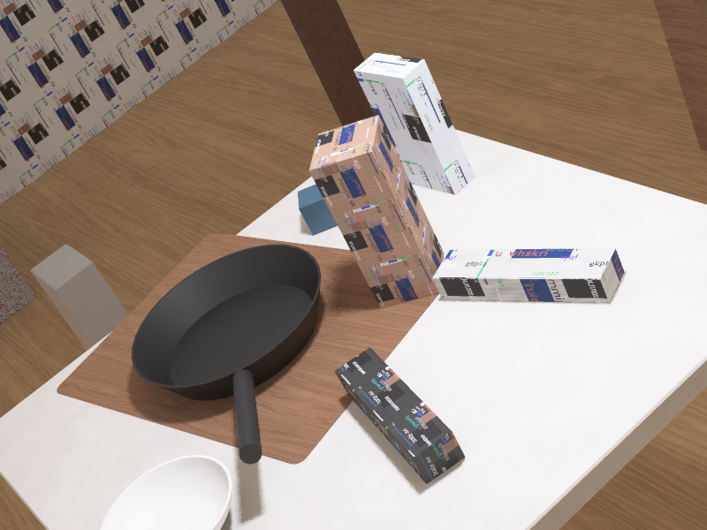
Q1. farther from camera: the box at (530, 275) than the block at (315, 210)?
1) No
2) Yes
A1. 1

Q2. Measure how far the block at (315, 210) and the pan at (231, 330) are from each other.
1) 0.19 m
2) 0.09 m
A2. 1

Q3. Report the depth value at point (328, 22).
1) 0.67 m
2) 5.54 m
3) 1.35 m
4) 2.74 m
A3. 4

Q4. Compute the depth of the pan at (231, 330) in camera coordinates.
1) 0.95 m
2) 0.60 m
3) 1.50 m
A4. 3

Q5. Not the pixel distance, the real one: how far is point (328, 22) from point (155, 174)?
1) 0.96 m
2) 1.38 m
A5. 2

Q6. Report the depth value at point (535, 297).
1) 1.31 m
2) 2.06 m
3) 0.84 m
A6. 1

